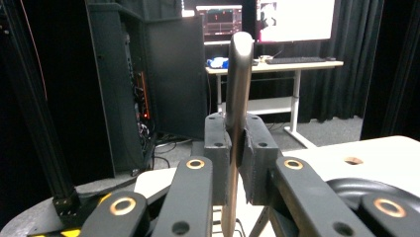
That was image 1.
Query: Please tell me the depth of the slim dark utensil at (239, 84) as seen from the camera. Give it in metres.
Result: 0.08 m
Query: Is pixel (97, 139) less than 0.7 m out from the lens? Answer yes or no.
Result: no
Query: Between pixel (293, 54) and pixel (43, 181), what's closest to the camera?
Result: pixel (43, 181)
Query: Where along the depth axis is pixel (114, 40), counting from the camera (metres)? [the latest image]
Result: 1.24 m
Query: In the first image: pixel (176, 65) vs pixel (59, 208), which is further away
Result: pixel (176, 65)
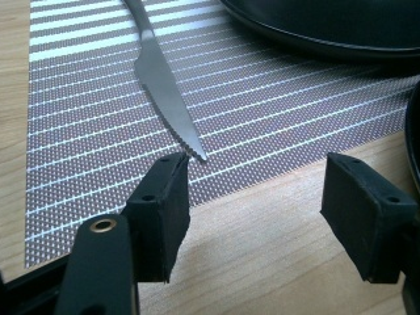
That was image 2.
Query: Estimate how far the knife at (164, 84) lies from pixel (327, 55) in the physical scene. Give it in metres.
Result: 0.11 m
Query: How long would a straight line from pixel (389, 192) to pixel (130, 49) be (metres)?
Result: 0.20 m
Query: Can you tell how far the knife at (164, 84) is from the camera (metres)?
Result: 0.18 m
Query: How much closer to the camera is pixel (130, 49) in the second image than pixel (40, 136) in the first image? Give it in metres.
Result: 0.81 m
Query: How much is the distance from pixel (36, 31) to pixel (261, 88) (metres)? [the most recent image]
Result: 0.18 m
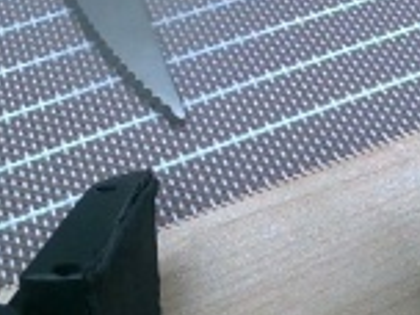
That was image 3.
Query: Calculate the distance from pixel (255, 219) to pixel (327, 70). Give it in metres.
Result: 0.04 m
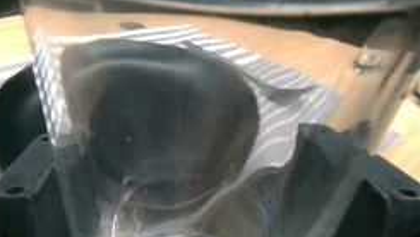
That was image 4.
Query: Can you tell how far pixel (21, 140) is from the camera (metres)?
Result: 0.25 m
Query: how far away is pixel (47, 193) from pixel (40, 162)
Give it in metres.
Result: 0.01 m
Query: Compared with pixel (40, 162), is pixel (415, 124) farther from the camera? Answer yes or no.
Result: yes
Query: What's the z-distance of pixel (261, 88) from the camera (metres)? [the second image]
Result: 0.18 m
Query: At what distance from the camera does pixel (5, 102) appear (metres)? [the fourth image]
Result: 0.26 m
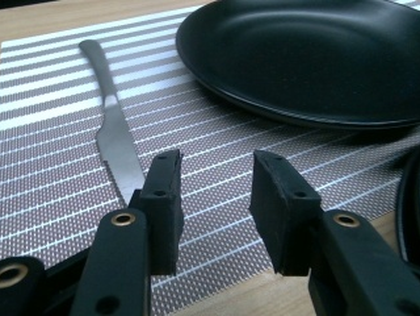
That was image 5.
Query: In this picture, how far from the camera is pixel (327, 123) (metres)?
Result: 0.15 m
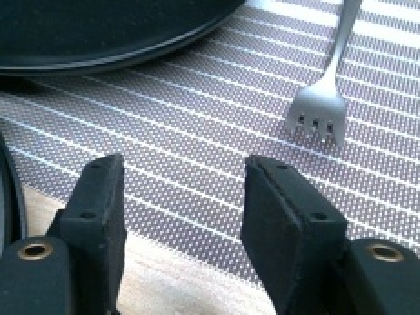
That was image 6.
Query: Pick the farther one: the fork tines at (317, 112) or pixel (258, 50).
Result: pixel (258, 50)
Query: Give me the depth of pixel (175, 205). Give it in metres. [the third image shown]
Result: 0.12 m
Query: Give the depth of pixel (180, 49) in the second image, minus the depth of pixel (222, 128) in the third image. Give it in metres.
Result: 0.08 m
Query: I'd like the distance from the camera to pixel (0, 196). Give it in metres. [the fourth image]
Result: 0.07 m
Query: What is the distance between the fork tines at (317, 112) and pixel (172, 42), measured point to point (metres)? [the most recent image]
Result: 0.07 m
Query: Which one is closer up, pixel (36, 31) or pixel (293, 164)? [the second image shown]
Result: pixel (293, 164)
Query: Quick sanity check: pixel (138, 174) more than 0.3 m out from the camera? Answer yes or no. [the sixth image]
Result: no
